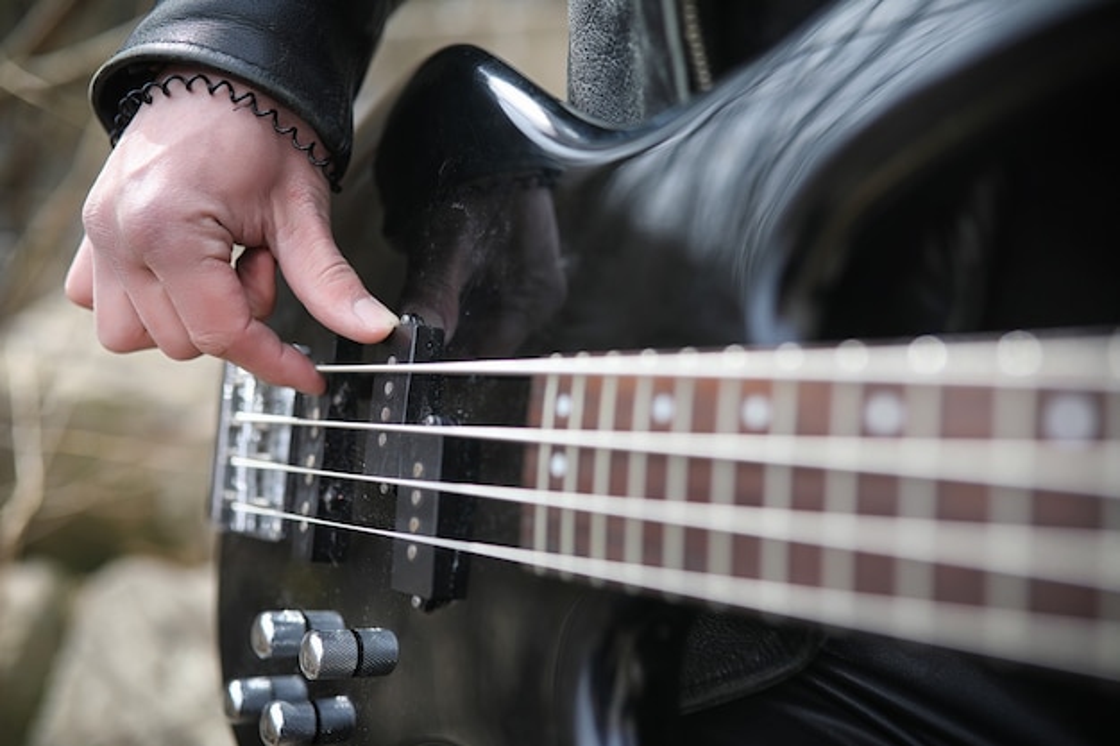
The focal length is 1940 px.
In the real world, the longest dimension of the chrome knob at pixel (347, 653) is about 1.1 inches.
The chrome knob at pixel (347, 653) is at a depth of 21.6 inches.
